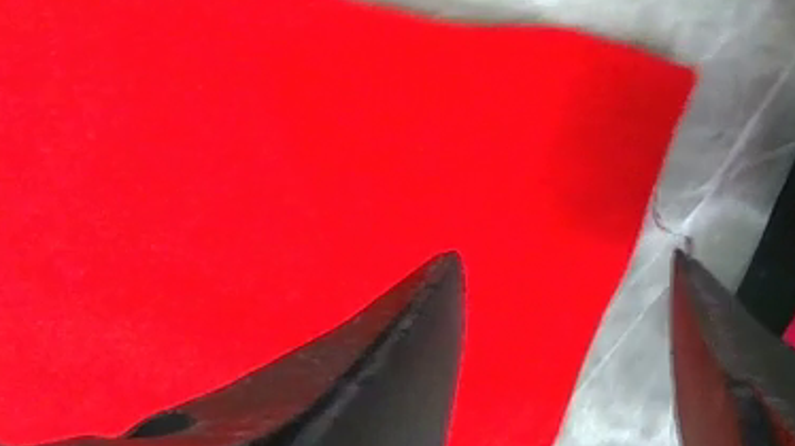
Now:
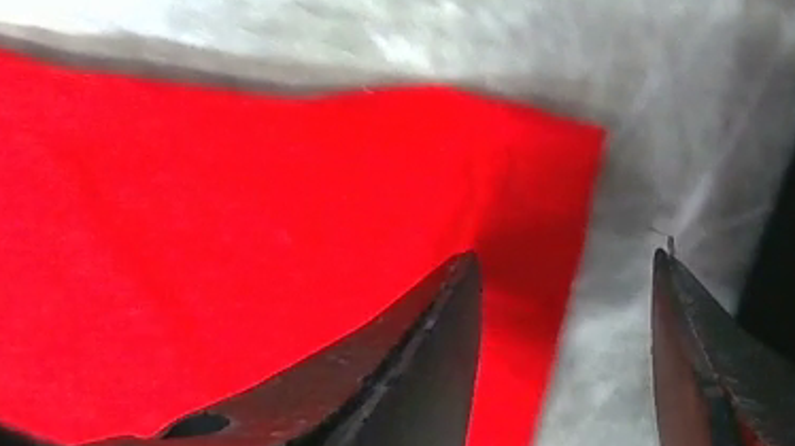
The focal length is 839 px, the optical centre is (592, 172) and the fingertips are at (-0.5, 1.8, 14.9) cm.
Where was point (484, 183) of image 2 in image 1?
[588, 110]
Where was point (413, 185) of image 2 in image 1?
[531, 106]
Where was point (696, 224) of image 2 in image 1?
[742, 154]
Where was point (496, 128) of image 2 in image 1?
[602, 63]
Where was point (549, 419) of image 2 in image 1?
[609, 314]
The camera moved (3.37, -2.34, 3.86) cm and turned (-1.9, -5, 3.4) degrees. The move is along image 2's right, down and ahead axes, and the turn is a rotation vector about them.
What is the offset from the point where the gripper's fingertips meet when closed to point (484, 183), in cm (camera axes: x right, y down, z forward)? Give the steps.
In image 1: (588, 110)
Lens distortion: small
Without the rotation = (588, 110) rotated by (1.9, 5, -3.4) degrees = (657, 80)
Shift in x = 657 - 484 = 173 px
Pixels from centre = 657 - 592 = 65 px
Depth = (focal length * move right - pixels from centre * move ahead) / shift = (839 * 3.37 - 65 * 3.86) / 173 = (2827.43 - 250.9) / 173 = 2576.53 / 173 = 14.9 cm
Right of the camera = (x - centre x) * depth / focal length = (484 - 592) * 14.9 / 839 = -1.9 cm
Down from the camera = (y - centre y) * depth / focal length = (183 - 172) * 14.9 / 839 = 0.2 cm
Offset = (right, down, depth) - fingertips = (-1.9, 0.2, 14.9) - (-0.5, 1.8, 14.9) = (-1.4, -1.6, 0.0) cm
Between the fingers? maybe
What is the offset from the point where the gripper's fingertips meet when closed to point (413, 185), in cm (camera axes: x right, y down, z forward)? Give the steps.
In image 1: (531, 106)
Lens distortion: small
Without the rotation = (531, 106) rotated by (1.9, 5, -3.4) degrees = (600, 80)
Shift in x = 600 - 413 = 187 px
Pixels from centre = 600 - 592 = 8 px
Depth = (focal length * move right - pixels from centre * move ahead) / shift = (839 * 3.37 - 8 * 3.86) / 187 = (2827.43 - 30.88) / 187 = 2796.55 / 187 = 15.0 cm
Right of the camera = (x - centre x) * depth / focal length = (413 - 592) * 15.0 / 839 = -3.2 cm
Down from the camera = (y - centre y) * depth / focal length = (185 - 172) * 15.0 / 839 = 0.2 cm
Offset = (right, down, depth) - fingertips = (-3.2, 0.2, 15.0) - (-0.5, 1.8, 14.9) = (-2.7, -1.6, 0.1) cm
Between the fingers? maybe
